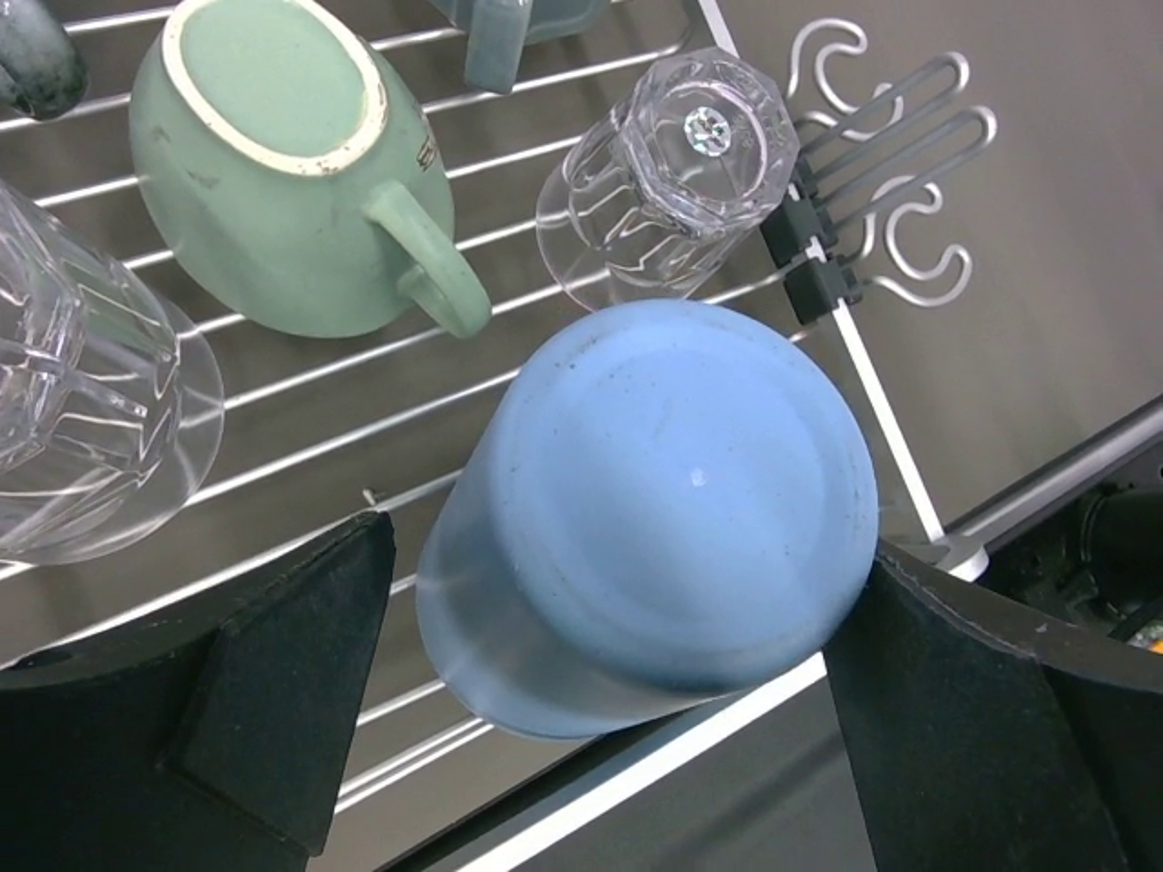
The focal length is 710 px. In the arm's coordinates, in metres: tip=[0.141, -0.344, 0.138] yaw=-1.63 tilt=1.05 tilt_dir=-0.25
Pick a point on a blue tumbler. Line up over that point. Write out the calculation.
Blue tumbler: at (651, 540)
Going straight down, the gripper lands at: (595, 528)
Offset right in the image ~ -0.009 m, after correcting for the viewing angle (in raw pixels, the point is right of the landing spot)
Offset up in the image ~ -0.003 m
Image right, in the arm's axes = (cos(yaw), sin(yaw)) = (cos(-1.63), sin(-1.63)) = (-0.059, -0.998)
Image up, in the arm's axes = (-sin(yaw), cos(yaw)) = (0.998, -0.059)
Move = offset right * image right + offset up * image up = -0.009 * (-0.059, -0.998) + (-0.003) * (0.998, -0.059) = (-0.002, 0.009) m
New position = tip + move = (0.141, -0.344) + (-0.002, 0.009) = (0.139, -0.335) m
Length of the move = sqrt((-0.002)**2 + 0.009**2) = 0.009 m
Already lined up (within 0.02 m)? 0.009 < 0.02, so yes
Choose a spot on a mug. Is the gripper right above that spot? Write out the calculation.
Mug: at (297, 191)
Going straight down, the gripper lands at: (595, 528)
Offset right in the image ~ -0.065 m
Offset up in the image ~ 0.078 m
Image right, in the arm's axes = (cos(yaw), sin(yaw)) = (cos(-1.63), sin(-1.63)) = (-0.059, -0.998)
Image up, in the arm's axes = (-sin(yaw), cos(yaw)) = (0.998, -0.059)
Move = offset right * image right + offset up * image up = -0.065 * (-0.059, -0.998) + 0.078 * (0.998, -0.059) = (0.082, 0.060) m
New position = tip + move = (0.141, -0.344) + (0.082, 0.060) = (0.223, -0.284) m
Length of the move = sqrt(0.082**2 + 0.060**2) = 0.102 m
Lined up (within 0.02 m)? 0.102 >= 0.02, so no
